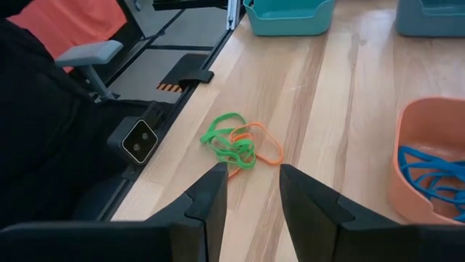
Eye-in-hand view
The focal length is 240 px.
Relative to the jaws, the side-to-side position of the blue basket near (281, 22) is 7 cm to the right.
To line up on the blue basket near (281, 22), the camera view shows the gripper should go up.
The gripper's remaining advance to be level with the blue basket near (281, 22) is 34 cm.
